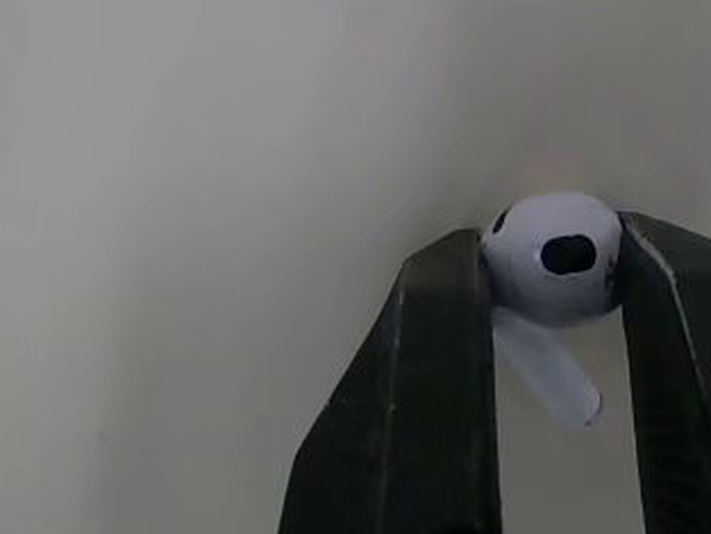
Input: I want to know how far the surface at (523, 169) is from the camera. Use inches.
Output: 3.7 in.
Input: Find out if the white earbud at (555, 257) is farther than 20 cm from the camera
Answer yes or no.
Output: No.
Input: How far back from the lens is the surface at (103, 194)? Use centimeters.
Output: 9.7 cm.
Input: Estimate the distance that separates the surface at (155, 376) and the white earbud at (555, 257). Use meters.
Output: 0.047 m.
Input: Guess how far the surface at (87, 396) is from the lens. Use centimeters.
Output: 10.7 cm.
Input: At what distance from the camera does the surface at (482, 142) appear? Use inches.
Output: 3.7 in.
